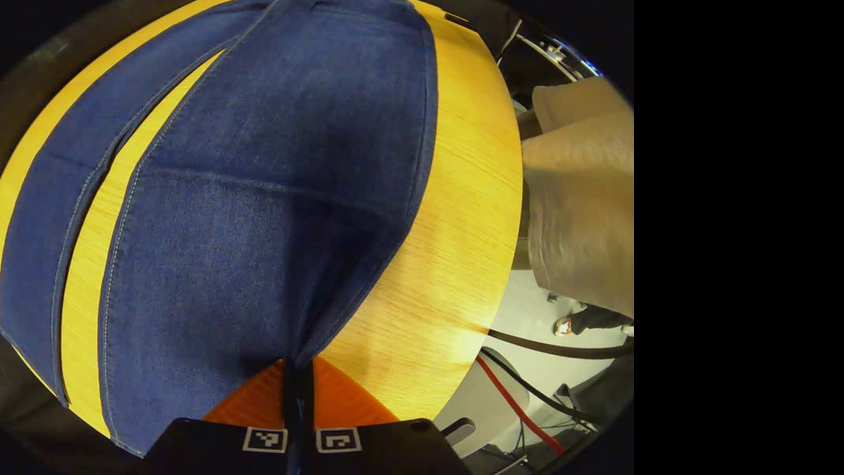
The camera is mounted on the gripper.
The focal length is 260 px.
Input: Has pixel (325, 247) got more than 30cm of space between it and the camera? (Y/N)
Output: N
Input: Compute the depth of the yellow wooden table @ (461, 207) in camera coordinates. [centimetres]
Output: 15.2cm
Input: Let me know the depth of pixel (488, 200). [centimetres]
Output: 15.4cm
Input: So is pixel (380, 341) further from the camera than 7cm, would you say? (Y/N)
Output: Y
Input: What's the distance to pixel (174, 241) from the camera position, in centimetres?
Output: 14.3cm
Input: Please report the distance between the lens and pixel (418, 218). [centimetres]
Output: 15.0cm
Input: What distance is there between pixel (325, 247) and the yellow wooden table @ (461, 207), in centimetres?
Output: 9.9cm
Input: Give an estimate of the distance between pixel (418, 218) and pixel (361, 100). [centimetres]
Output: 10.7cm
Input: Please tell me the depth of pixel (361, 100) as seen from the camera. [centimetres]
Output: 16.1cm
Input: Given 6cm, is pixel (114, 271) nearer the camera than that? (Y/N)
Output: N
